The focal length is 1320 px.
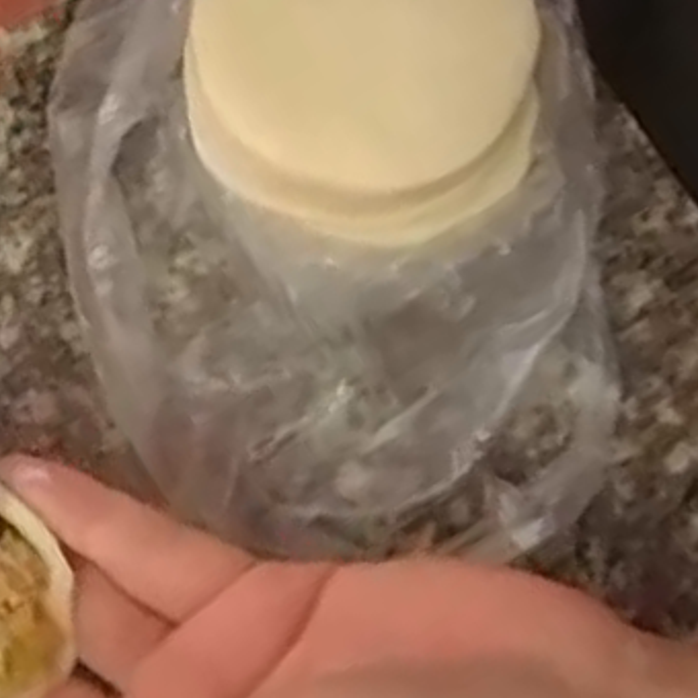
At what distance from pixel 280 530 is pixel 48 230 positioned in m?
0.088

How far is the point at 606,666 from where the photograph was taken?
211 mm

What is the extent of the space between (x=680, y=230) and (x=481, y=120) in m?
0.071

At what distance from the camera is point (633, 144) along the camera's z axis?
0.308 meters

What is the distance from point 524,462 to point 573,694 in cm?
8.9

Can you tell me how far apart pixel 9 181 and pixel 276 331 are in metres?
0.073

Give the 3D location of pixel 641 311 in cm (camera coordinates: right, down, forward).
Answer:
(6.5, -0.9, 29.8)

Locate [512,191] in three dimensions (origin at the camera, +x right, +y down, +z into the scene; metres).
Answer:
(0.033, -0.032, 0.270)

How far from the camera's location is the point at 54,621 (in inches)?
9.53

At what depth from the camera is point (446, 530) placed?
0.937 feet

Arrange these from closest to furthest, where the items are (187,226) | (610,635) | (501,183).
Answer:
(610,635) < (501,183) < (187,226)

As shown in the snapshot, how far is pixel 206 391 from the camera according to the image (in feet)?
0.952

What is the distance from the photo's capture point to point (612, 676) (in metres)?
0.209

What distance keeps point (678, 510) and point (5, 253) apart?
0.159 m

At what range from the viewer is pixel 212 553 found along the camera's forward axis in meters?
0.247

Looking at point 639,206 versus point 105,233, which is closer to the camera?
point 105,233

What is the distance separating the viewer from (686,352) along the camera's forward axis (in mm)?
296

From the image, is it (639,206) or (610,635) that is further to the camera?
(639,206)

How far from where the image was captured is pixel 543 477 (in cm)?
27.9

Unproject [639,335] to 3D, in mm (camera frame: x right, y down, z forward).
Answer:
(64, -3, 297)

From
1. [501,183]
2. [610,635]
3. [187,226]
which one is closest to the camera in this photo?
[610,635]

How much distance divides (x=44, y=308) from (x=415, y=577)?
0.112 meters
